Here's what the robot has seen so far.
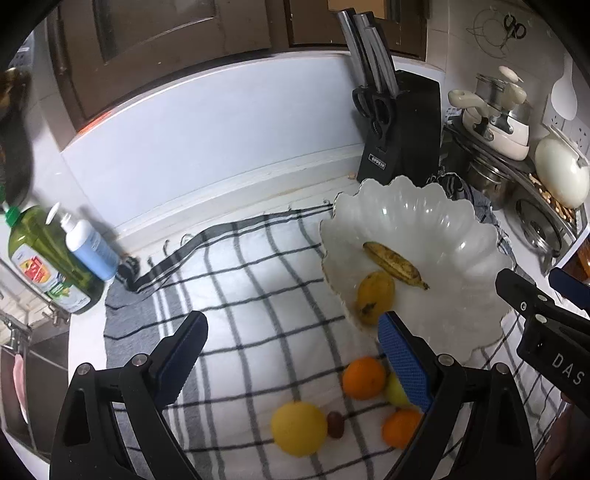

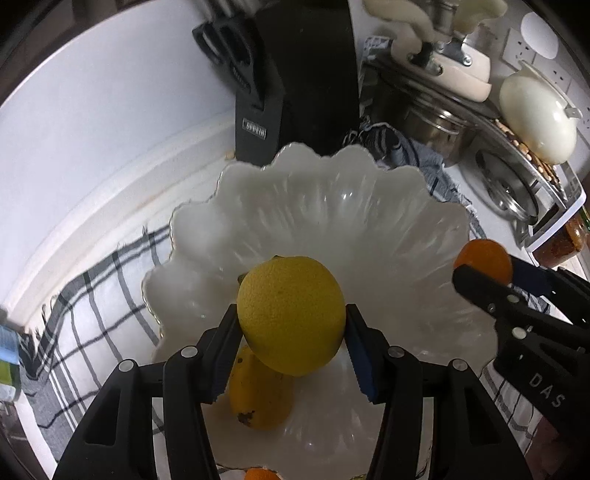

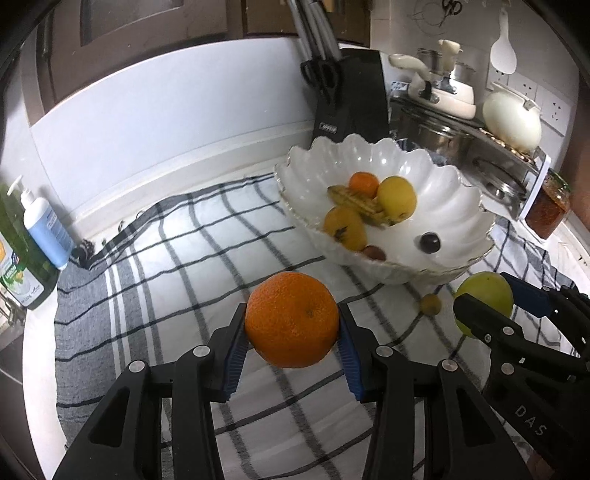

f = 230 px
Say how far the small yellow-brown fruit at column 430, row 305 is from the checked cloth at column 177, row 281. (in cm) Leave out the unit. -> 27.1
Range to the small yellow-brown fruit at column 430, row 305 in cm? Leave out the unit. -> 18.6
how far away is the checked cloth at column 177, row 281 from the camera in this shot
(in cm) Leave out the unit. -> 23.5
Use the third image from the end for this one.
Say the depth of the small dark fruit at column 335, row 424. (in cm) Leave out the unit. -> 18.2
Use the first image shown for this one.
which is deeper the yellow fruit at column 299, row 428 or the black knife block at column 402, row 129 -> black knife block
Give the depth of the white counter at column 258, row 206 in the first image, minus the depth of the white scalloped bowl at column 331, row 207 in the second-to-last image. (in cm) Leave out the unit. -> 18.9
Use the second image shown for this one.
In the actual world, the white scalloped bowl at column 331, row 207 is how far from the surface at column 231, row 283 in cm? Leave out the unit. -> 12.0
